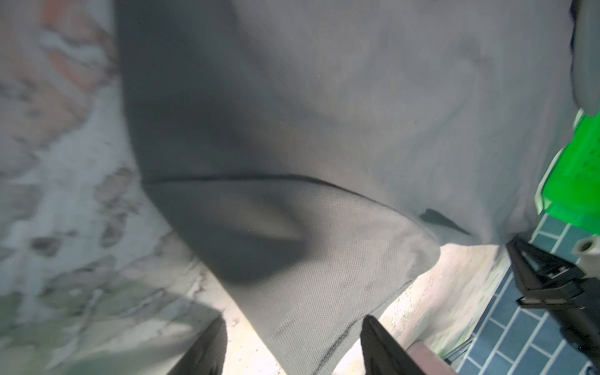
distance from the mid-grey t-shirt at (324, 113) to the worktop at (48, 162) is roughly 8.1 centimetres
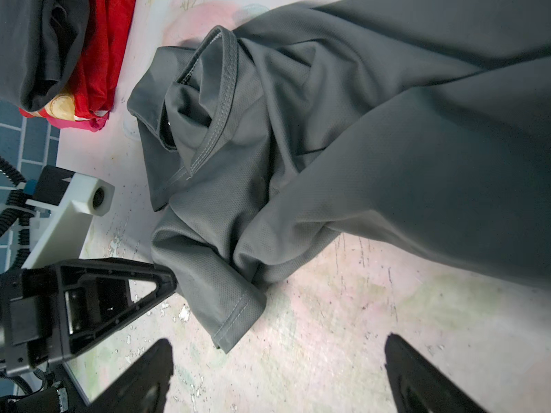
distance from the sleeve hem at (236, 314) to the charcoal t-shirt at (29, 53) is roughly 39.4 centimetres
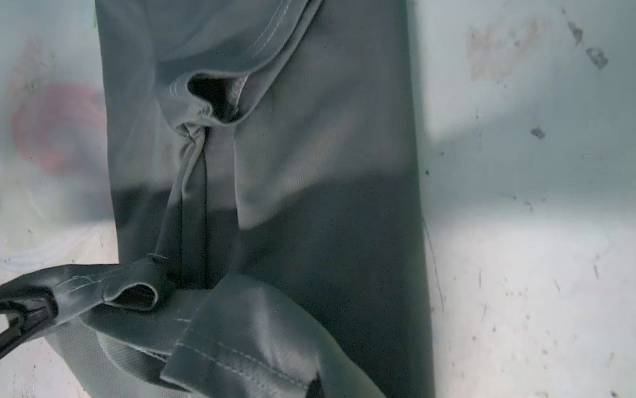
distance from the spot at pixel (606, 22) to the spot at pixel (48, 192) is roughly 40.6 centimetres
